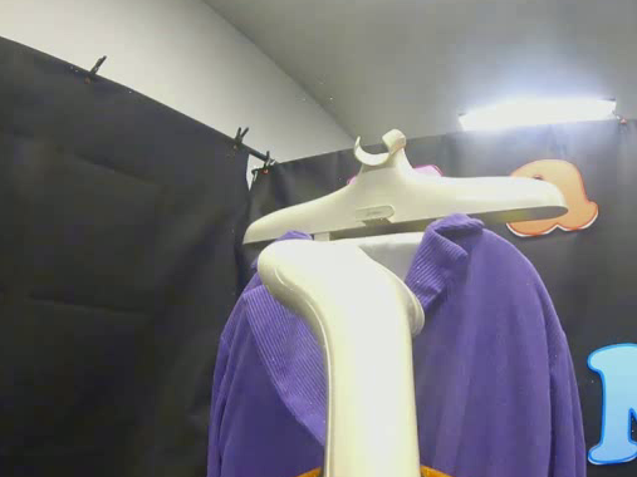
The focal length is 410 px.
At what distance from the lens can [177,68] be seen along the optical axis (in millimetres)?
1686

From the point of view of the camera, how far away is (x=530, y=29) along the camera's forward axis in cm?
194.6

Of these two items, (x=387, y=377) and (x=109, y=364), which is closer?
(x=387, y=377)

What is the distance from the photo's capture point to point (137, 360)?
802 millimetres

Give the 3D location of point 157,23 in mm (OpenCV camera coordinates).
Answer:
(-793, -1200, 1605)

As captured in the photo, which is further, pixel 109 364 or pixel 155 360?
pixel 155 360

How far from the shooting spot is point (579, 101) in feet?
7.957

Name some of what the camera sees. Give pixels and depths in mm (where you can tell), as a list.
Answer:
- white hanger [406, 200]
- hanging garment [489, 374]: 281 mm
- steamer handle [368, 451]: 98 mm

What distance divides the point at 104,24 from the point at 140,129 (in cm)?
84.0

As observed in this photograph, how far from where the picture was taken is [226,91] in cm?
198.9

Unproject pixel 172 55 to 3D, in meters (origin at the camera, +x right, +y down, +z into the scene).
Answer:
(-0.696, -0.992, 1.668)

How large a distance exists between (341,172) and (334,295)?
3.700 feet

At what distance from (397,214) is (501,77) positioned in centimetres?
265.0

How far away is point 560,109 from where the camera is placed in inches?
97.58

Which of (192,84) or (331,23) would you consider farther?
(331,23)

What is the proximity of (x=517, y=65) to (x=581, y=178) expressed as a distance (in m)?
1.937

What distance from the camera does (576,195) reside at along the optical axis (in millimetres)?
869

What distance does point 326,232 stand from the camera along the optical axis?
45.3cm
